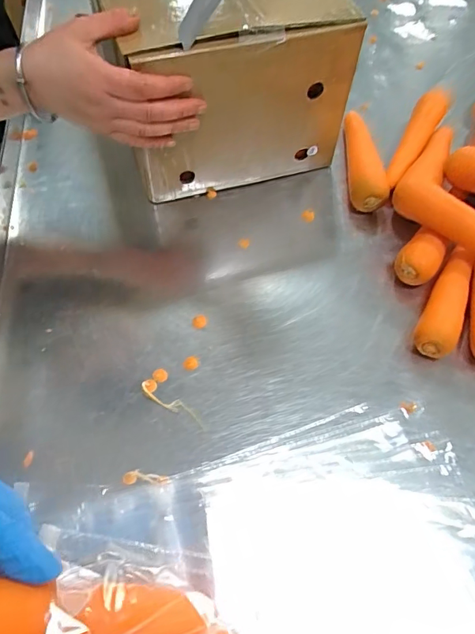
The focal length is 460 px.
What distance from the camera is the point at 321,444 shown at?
15.28 inches

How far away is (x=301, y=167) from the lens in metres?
0.56

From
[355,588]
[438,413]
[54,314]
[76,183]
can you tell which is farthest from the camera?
[76,183]

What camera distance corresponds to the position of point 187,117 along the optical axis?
433 mm

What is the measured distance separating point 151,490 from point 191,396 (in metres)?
0.09

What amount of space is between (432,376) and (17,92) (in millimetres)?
471

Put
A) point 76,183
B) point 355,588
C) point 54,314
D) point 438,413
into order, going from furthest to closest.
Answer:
point 76,183 → point 54,314 → point 438,413 → point 355,588

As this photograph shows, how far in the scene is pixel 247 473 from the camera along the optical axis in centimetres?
36.9

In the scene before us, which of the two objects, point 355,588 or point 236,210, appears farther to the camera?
point 236,210

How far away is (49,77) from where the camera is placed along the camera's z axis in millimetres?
398

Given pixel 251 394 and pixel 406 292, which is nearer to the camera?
pixel 251 394

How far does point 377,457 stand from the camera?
384mm

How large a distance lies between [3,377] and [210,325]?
19.7 centimetres

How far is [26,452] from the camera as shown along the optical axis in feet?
1.24

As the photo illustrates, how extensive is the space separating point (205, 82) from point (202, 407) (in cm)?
30.0

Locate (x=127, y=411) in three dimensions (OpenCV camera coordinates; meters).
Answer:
(-0.097, 0.083, 0.405)

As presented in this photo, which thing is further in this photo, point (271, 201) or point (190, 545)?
point (271, 201)

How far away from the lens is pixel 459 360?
1.460 ft

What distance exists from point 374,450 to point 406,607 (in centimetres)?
11.2

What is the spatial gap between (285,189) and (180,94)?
192 mm

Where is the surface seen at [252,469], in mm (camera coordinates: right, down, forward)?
(12, 124, 371)

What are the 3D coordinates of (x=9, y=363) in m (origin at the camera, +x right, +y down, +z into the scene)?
(-0.213, 0.043, 0.426)

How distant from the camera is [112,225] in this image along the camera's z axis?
527mm
